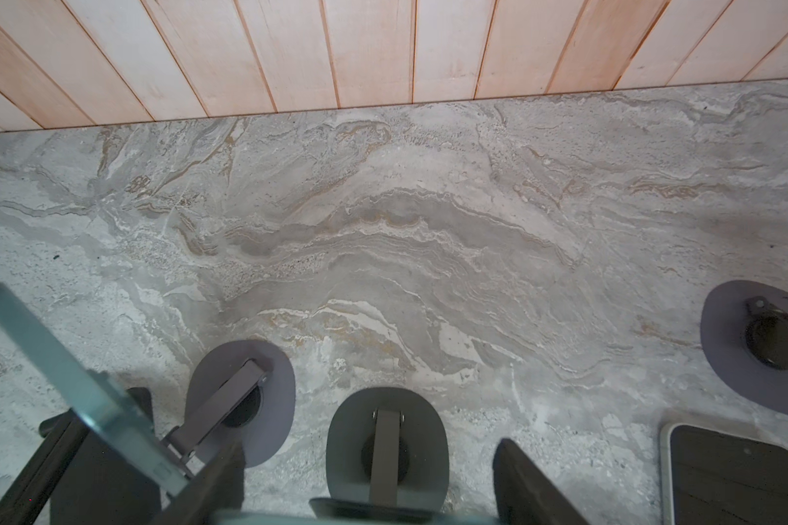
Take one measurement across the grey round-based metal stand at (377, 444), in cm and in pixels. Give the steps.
Physical span ≈ 8.2 cm
Edges: (327, 439), (448, 453)
Span in pixels = √((448 − 327)² + (453 − 439)²) = 122 px
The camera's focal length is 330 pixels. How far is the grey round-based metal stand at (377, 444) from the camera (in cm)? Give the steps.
Depth = focal length × physical span / span in pixels = 330 × 8.2 / 122 = 22.2 cm
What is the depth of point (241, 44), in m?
0.297
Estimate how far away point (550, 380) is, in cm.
23.0
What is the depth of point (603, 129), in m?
0.294
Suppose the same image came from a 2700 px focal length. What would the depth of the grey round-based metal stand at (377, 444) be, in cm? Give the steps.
Depth = focal length × physical span / span in pixels = 2700 × 8.2 / 122 = 181.5 cm
